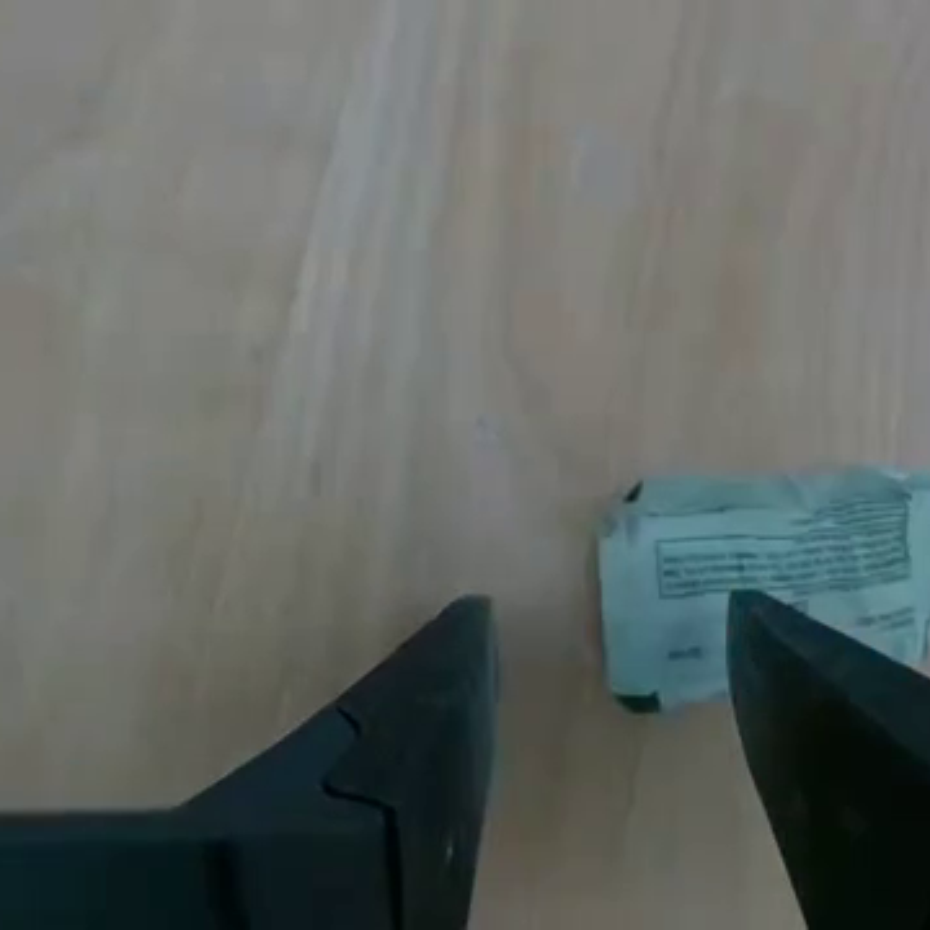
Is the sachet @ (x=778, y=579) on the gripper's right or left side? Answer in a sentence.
The lateral correction needed for the sachet @ (x=778, y=579) is to the right.

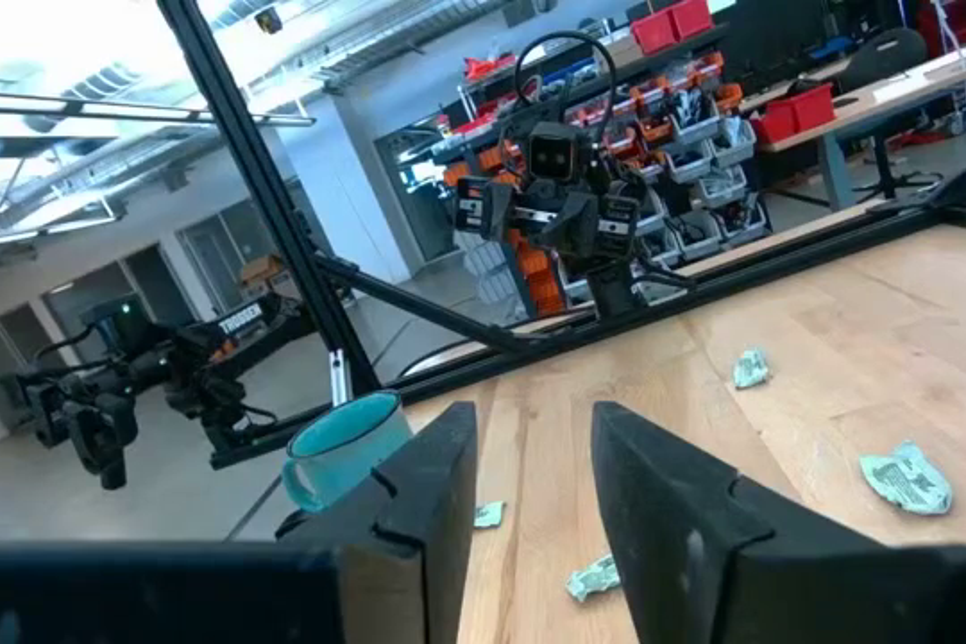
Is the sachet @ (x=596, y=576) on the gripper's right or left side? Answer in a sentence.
The lateral correction needed for the sachet @ (x=596, y=576) is to the right.

